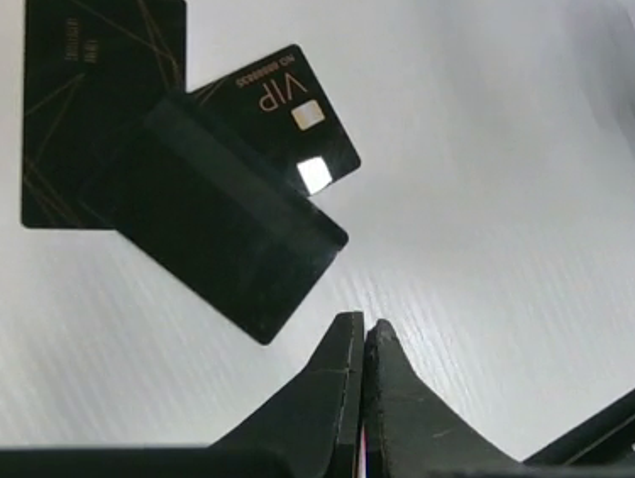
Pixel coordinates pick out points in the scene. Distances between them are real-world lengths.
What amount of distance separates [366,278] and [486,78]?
10.1 cm

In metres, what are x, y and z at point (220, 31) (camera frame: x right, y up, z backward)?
(-0.035, 0.076, -0.246)

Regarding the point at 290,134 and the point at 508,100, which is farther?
the point at 508,100

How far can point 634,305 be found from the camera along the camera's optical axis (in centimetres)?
29.5

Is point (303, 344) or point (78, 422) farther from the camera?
point (303, 344)

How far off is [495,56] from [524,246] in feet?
0.269

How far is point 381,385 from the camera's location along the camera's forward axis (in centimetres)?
10.0

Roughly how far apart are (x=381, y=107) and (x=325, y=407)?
0.619 ft

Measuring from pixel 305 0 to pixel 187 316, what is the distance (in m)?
0.127

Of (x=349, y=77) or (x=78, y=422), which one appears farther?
(x=349, y=77)

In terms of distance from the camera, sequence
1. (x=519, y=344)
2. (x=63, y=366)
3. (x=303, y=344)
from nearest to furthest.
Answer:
(x=63, y=366) < (x=303, y=344) < (x=519, y=344)

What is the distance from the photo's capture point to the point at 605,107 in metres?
0.296

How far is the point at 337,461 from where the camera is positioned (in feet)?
0.238

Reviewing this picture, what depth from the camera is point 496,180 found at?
27.7 cm

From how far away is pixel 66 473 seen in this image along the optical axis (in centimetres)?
3.4

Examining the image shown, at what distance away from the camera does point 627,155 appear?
0.298 metres

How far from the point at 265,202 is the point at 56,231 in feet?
0.235

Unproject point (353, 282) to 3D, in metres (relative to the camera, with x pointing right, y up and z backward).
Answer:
(0.014, -0.017, -0.256)

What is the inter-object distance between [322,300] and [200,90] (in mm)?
89

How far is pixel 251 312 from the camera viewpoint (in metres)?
0.243

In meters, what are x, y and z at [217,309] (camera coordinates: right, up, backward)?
(-0.035, -0.025, -0.239)

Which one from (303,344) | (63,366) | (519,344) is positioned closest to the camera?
(63,366)

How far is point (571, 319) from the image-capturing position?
28.4 centimetres
